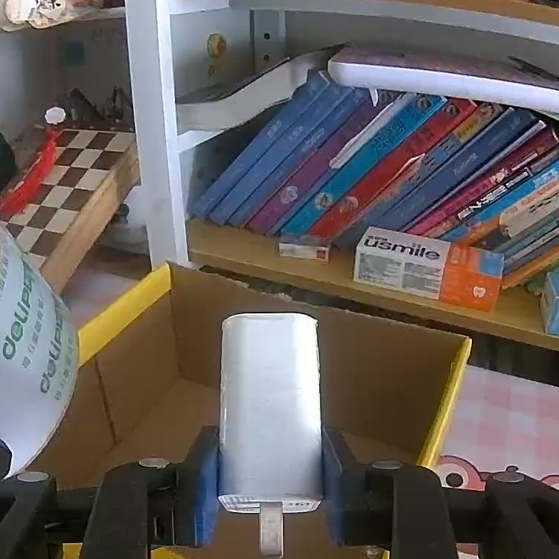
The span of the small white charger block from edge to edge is 0.025 meters.
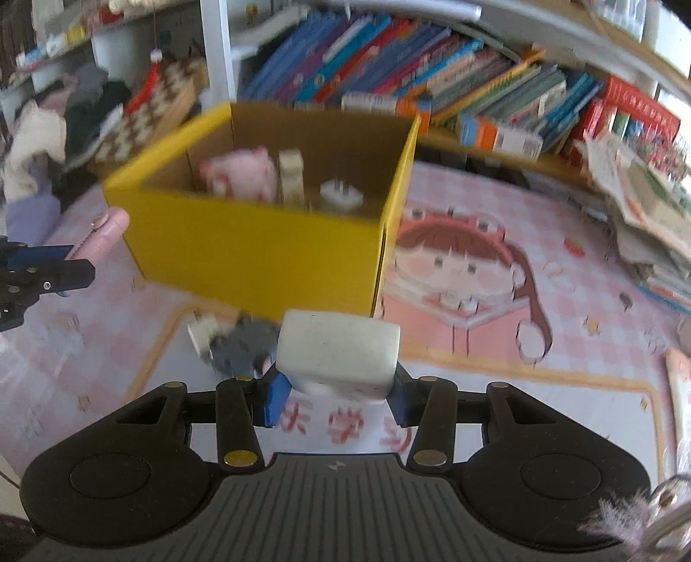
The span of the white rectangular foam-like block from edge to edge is 0.029 meters.
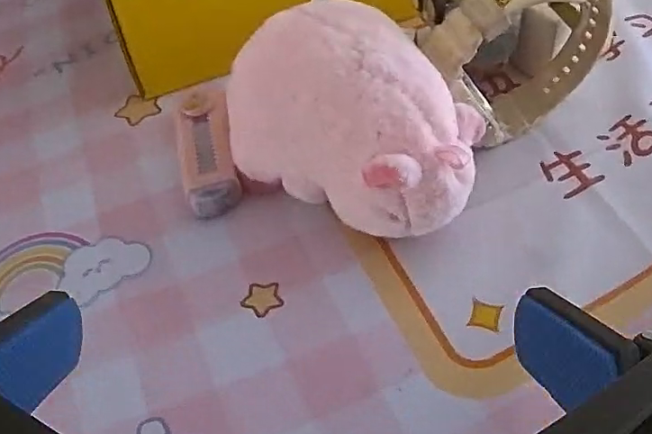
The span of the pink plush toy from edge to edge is 0.101 meters.
